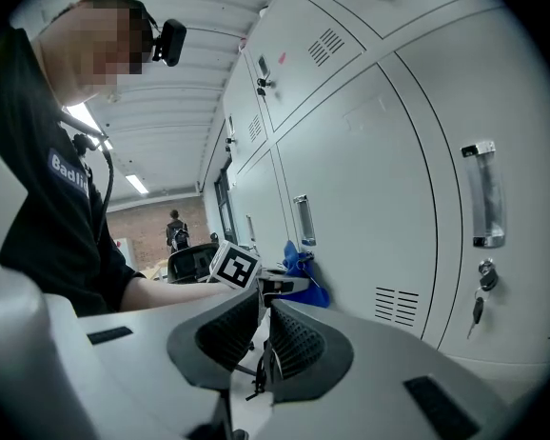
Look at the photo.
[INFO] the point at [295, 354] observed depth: 6.8 cm.
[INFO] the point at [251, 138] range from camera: 45.2 cm.
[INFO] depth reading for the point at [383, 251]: 18.8 cm.
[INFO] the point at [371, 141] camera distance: 17.3 cm.
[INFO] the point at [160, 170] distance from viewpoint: 260.5 cm.
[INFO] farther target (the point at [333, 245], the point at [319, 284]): The point at [319, 284].
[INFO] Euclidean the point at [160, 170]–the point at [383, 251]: 382.8 cm.
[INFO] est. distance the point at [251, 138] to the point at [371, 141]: 39.1 cm.
